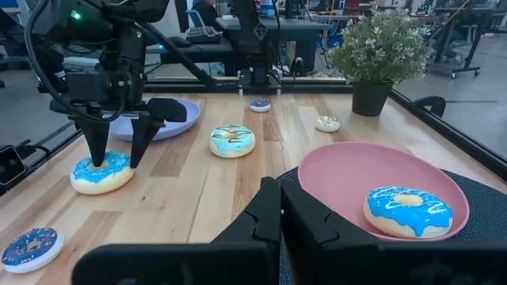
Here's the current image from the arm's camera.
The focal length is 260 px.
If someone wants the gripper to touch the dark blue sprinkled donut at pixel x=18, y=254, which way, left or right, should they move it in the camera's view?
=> left
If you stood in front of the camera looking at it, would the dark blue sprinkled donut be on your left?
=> no
